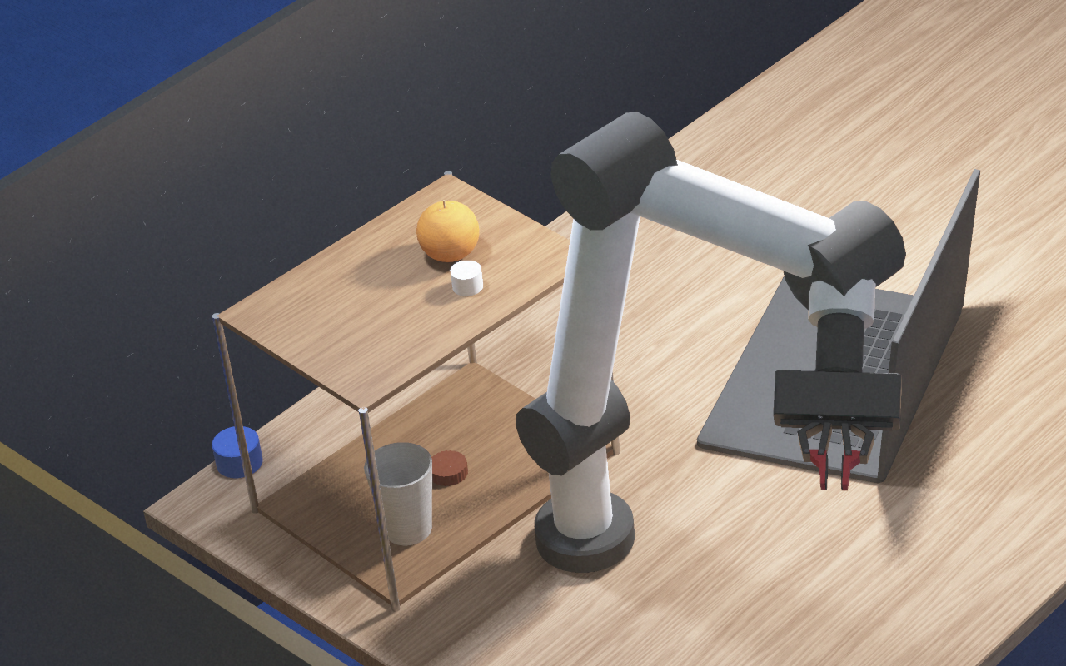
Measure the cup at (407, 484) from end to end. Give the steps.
Real size ≈ 12.1 cm
Edge pixels: (401, 442), (417, 543)
Size in the image = √((417 − 401)² + (543 − 442)²) = 102 px
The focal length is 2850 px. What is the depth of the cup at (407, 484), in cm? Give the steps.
Depth = focal length × real size ÷ size in the image = 2850 × 12.1 ÷ 102 = 338.1 cm
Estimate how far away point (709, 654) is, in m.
3.217
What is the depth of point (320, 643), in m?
4.159
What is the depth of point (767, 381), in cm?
356.5
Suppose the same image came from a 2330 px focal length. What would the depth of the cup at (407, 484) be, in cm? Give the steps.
Depth = focal length × real size ÷ size in the image = 2330 × 12.1 ÷ 102 = 276.4 cm
